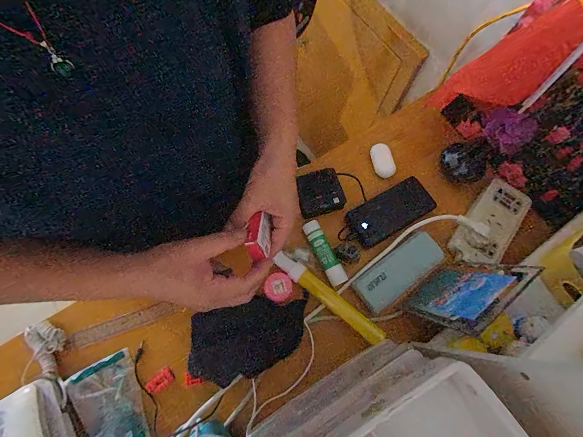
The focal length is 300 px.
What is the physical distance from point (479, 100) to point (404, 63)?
228 millimetres

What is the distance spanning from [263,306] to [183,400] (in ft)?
0.577

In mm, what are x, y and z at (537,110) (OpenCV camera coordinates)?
(404, -177, 486)

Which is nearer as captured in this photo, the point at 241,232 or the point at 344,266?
the point at 241,232

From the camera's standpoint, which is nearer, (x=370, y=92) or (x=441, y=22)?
(x=441, y=22)

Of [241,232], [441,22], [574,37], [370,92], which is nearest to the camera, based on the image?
[241,232]

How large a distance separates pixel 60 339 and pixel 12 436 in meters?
0.114

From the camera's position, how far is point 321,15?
83.4 centimetres

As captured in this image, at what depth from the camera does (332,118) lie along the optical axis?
0.953m

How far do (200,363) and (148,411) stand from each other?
0.098 meters

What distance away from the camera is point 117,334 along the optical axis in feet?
1.521

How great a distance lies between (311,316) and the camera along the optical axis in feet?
1.519

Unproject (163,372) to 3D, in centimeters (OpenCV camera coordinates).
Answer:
(-18.9, 22.9, 44.4)

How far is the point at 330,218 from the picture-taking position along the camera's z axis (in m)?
0.549

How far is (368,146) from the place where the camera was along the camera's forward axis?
0.905m

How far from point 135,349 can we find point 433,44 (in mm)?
802

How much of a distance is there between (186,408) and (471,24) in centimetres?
80.6

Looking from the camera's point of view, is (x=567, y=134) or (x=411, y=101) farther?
(x=411, y=101)

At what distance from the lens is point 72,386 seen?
1.355 ft

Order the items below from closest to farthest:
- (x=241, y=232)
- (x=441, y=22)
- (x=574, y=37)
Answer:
(x=241, y=232) → (x=574, y=37) → (x=441, y=22)

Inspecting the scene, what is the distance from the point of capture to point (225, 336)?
0.443m

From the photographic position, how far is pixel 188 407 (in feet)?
1.439

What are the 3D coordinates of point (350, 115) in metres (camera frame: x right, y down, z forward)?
(0.182, -0.317, 0.908)
